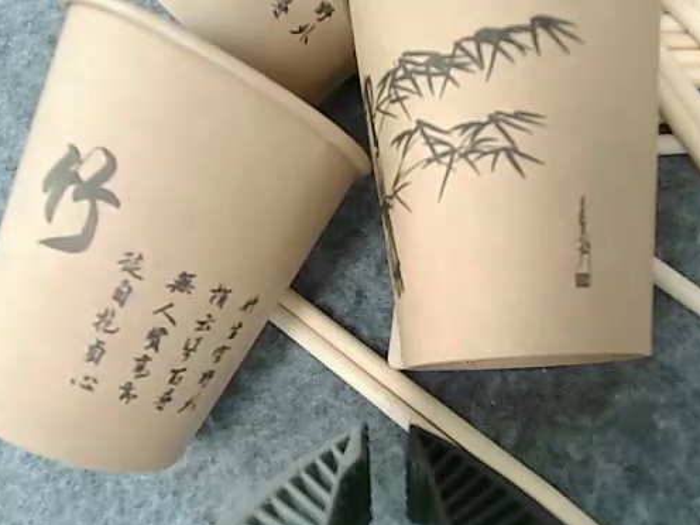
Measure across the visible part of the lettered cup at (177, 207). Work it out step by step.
Actual size ≈ 8.8 cm
Endpoints: (91, 467), (228, 55)
Size in the image = sqrt((228 - 91)^2 + (467 - 55)^2) = 434 px
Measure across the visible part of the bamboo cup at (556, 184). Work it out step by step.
Actual size ≈ 5.7 cm
Endpoints: (377, 184), (655, 184)
Size in the image = 655 - 377 = 278 px
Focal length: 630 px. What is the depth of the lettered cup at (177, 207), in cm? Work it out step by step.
Distance from the camera = focal length * actual size / size in the image = 630 * 8.8 / 434 = 12.8 cm
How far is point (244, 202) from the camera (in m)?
0.129
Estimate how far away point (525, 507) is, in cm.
10.6
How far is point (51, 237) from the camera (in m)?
0.123
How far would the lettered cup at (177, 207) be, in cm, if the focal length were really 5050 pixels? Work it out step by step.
Distance from the camera = focal length * actual size / size in the image = 5050 * 8.8 / 434 = 102.4 cm
